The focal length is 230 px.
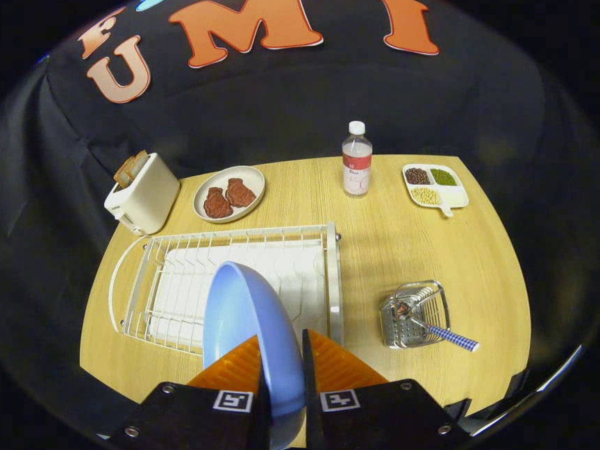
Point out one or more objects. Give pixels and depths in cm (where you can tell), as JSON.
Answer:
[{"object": "spoon", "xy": [446, 334], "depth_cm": 19.6}, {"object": "water bottle", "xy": [356, 160]}, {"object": "white wire dish rack", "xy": [167, 287]}, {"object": "light blue plate", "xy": [244, 314]}, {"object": "small metal mesh basket", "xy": [414, 314]}, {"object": "wooden table", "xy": [390, 246], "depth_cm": 39.8}]

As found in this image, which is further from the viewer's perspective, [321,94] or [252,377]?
[321,94]

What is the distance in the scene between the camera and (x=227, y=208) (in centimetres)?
50.6

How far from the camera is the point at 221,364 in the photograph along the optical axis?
0.087 metres

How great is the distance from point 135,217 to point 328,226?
17.92 inches

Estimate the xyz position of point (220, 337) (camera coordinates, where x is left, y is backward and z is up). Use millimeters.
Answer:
(87, -211, -142)

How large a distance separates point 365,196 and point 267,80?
0.418 meters

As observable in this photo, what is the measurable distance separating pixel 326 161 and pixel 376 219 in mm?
246

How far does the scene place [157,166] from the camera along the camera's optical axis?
506mm

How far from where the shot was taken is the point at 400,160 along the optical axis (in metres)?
0.551

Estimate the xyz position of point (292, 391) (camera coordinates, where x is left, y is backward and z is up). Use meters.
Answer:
(0.002, -0.077, -0.086)

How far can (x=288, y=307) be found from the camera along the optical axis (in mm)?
348

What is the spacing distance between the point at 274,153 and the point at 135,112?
52.2cm

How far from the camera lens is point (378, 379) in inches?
2.94

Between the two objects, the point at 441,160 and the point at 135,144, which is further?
the point at 135,144

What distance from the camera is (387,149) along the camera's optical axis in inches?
24.58

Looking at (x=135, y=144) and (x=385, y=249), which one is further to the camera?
(x=135, y=144)

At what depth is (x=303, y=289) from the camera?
0.362 meters
